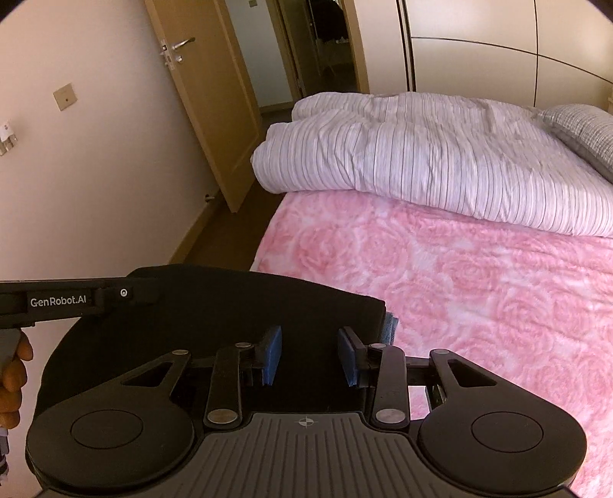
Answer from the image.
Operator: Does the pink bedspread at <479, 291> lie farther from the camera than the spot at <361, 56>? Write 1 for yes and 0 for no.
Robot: 0
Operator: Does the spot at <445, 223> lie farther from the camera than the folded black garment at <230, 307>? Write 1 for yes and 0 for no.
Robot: 1
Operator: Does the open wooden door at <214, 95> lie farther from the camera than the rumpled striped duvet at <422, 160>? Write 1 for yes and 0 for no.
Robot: 1
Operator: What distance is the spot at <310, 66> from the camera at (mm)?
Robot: 2797 mm
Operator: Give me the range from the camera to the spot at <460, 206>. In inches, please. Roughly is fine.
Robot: 19 in
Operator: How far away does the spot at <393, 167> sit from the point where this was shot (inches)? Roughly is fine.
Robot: 20 in
